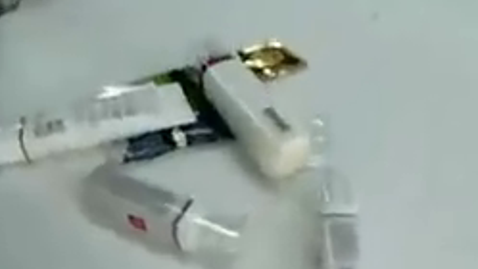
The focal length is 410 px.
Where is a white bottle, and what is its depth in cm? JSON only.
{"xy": [269, 133], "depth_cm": 30.5}
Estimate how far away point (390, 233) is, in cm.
27.4
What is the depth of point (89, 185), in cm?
28.3
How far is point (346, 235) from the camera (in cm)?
24.3
